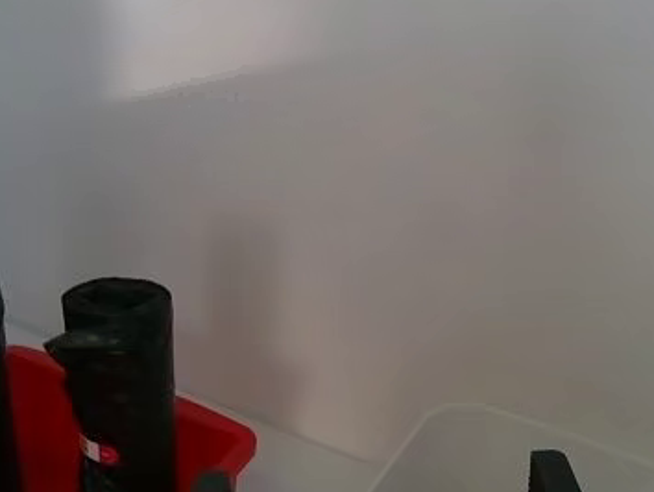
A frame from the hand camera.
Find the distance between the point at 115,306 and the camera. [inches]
12.7 in
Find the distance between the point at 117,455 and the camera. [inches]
13.4 in
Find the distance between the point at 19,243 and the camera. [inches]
22.6 in
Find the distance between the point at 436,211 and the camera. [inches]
16.2 in
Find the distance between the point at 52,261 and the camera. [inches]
22.2 in
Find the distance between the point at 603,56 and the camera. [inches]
13.6 in
